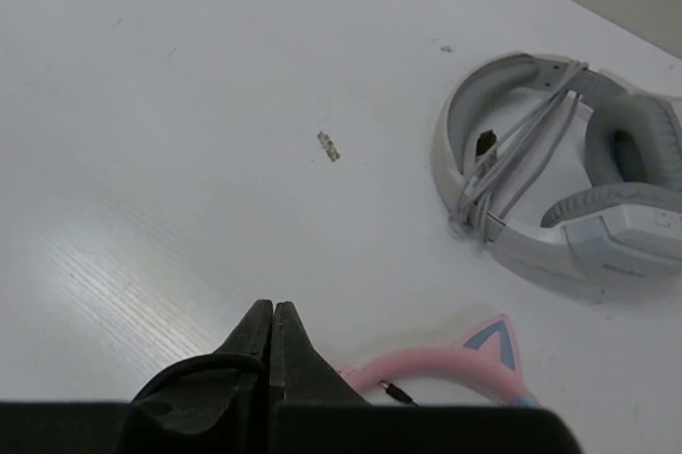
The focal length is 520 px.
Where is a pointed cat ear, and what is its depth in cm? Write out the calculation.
Location: (492, 339)
Edges: (489, 356), (507, 316)
Size in the image = √((507 - 489)² + (356 - 316)²) = 44 px
Actual size ≈ 3.3 cm
Distance = focal length · actual size / size in the image = 520 · 3.3 / 44 = 39.0 cm
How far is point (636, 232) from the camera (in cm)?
34.7
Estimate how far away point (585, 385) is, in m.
0.396
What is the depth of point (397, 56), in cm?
50.0
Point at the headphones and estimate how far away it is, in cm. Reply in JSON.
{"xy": [632, 228], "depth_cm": 34.6}
